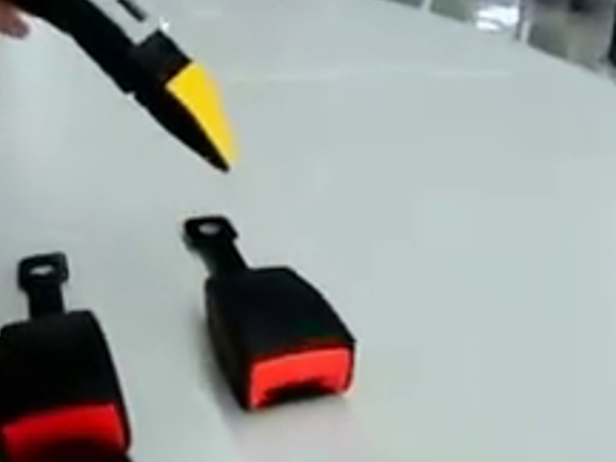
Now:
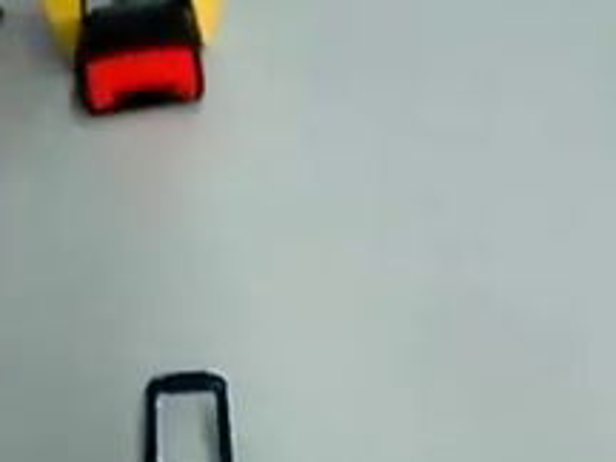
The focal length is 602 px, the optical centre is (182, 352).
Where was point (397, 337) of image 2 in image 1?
out of view
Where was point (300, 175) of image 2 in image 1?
out of view
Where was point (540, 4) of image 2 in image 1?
[544, 215]
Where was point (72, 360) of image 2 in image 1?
out of view
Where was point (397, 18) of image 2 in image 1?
[452, 262]
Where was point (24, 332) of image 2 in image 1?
out of view
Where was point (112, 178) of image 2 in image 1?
out of view
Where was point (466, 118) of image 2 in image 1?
[549, 371]
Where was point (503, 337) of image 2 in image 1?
out of view
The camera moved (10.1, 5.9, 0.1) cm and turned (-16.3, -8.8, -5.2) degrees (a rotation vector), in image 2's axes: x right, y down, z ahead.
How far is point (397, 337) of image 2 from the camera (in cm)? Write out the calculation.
Same point in image 1: out of view, so can't triangulate
Depth: about 16.7 cm
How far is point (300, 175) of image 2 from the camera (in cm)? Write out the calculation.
Same point in image 1: out of view, so can't triangulate
Depth: about 20.7 cm
